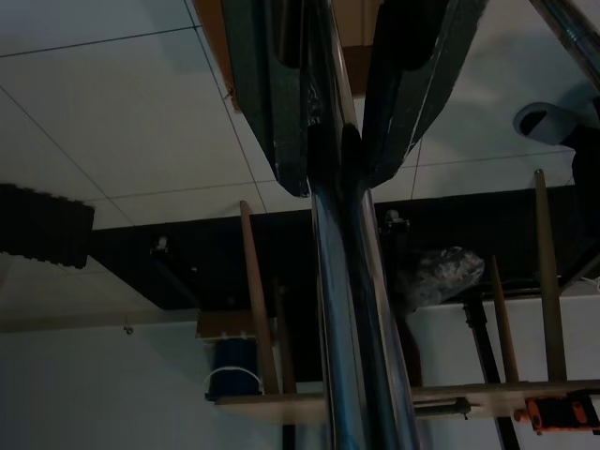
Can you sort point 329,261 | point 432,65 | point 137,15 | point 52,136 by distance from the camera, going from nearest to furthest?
point 432,65 → point 329,261 → point 137,15 → point 52,136

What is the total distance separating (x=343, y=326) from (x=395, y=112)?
0.149 ft

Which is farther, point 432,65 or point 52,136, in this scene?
point 52,136

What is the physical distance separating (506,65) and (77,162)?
1229 millimetres

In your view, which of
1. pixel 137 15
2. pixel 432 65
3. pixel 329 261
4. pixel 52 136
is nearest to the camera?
pixel 432 65

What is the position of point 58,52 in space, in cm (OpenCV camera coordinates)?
(-56.1, -40.5, 85.8)

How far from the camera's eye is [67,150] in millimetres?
1108

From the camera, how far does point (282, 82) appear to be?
0.216 ft

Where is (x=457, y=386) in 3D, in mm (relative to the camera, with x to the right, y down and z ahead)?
(397, 402, 941)

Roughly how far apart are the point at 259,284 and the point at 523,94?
35.78 inches

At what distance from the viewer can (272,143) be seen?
82mm

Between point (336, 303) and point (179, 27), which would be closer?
point (336, 303)

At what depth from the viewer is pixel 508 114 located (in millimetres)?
1016

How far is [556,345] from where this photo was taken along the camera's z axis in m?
1.017

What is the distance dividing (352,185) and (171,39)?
2.950ft

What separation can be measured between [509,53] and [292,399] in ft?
3.257

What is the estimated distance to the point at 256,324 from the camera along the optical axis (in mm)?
1136

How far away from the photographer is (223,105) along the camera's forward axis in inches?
38.43

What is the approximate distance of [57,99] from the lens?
3.140ft

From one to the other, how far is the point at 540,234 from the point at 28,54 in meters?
1.454

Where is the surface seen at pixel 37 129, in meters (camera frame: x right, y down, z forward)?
(-0.739, -0.275, 1.040)

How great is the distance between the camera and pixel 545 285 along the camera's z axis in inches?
42.54
